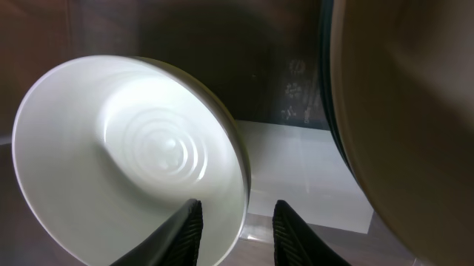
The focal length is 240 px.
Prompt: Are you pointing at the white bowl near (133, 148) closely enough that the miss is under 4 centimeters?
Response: No

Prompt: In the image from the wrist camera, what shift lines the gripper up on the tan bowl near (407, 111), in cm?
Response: 10.1 right, 2.5 up

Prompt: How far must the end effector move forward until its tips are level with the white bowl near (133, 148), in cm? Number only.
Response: 7.5

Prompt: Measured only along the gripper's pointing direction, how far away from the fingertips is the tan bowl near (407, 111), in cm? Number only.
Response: 6.0

